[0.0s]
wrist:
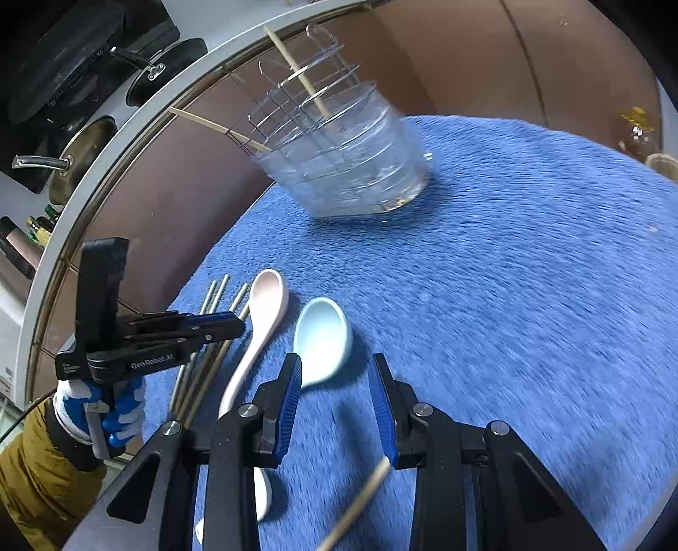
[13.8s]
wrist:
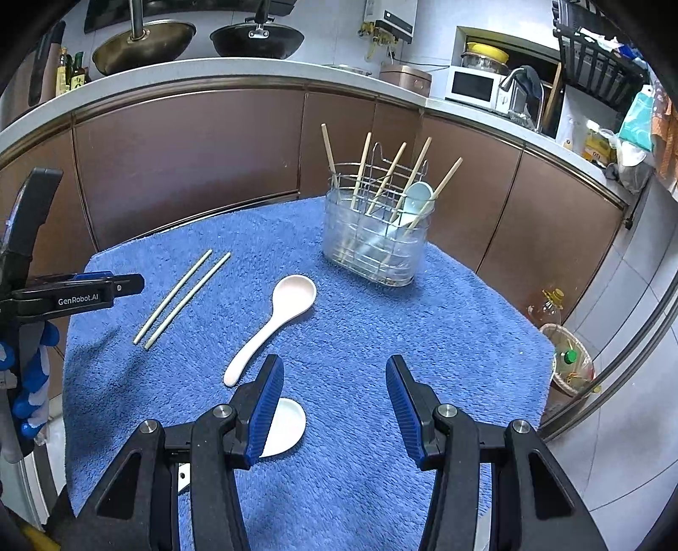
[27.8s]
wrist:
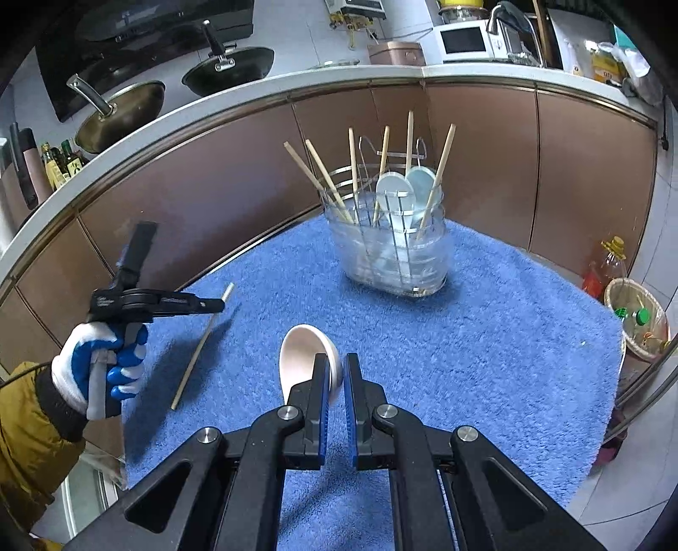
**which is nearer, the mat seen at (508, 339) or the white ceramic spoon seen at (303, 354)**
The closer one is the white ceramic spoon.

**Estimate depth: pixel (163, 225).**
18.3in.

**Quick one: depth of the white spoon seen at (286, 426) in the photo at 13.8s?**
I'd say 7.3in.

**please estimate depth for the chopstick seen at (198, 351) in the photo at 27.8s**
12.3in.

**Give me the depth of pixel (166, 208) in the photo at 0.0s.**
Close to 18.3in.

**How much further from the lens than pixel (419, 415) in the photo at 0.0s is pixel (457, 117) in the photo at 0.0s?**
Approximately 6.2in.

